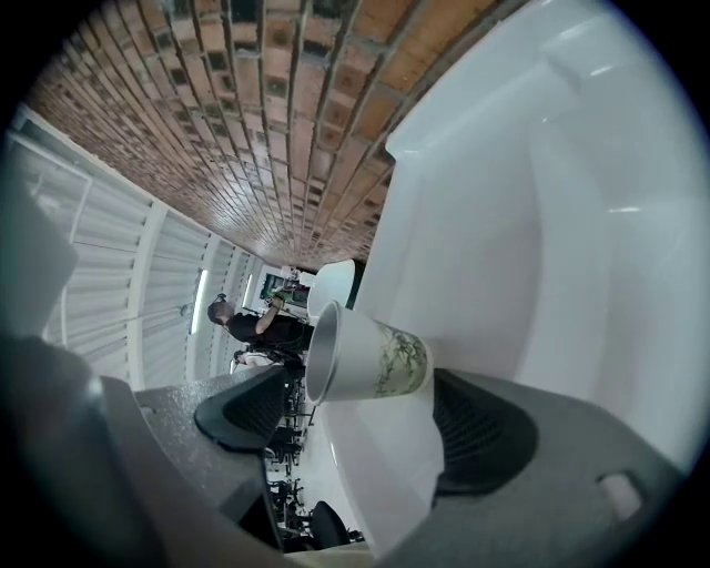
From the camera's viewpoint, is point (308, 257) closer in than point (263, 151)?
no
Tell me how far into the scene point (305, 271) sits, measured from the camera. No need to be exact.
around 369 cm
I need the depth offset of point (377, 140) relative to point (485, 239), please. No need to be exact.
around 17 cm
Can you tell me which is farther away, point (378, 403) or point (234, 192)?
point (234, 192)
